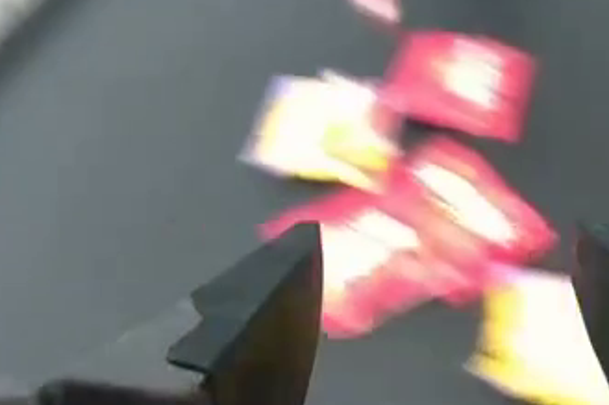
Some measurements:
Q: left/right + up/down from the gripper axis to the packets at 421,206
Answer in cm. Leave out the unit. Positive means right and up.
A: 0.9, -9.9
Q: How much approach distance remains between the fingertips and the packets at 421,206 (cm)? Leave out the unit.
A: 22.8
